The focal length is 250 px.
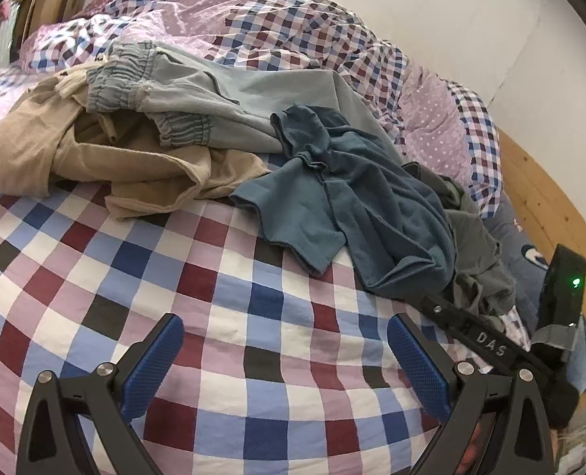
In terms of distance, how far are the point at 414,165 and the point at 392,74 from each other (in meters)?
0.509

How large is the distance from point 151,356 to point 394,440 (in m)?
0.163

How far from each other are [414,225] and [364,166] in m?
0.092

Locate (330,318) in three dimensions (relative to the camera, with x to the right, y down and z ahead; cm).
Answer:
(3.0, 6.4, 18.7)

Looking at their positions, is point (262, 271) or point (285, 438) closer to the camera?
point (285, 438)

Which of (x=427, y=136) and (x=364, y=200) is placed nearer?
(x=364, y=200)

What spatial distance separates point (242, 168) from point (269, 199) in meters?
0.052

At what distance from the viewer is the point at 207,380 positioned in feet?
0.359

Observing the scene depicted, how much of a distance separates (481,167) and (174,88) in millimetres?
721

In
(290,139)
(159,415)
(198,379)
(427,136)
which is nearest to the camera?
(159,415)

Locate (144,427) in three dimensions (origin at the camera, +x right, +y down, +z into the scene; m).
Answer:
(-0.069, 0.089, 0.074)

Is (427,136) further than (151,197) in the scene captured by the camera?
Yes

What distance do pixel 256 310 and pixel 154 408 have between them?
94 millimetres

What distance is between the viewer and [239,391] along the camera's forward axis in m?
0.112

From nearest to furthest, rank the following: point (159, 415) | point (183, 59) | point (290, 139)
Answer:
1. point (159, 415)
2. point (183, 59)
3. point (290, 139)

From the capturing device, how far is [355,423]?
122 mm

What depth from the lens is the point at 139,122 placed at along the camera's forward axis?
20.2 centimetres

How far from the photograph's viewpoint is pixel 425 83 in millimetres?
628

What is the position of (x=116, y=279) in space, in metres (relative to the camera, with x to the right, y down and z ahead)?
(-0.110, 0.026, 0.125)

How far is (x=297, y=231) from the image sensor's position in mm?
220

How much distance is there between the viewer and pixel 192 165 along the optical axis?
5.65 inches

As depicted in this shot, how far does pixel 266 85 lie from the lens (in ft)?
1.146

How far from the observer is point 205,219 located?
19.1cm
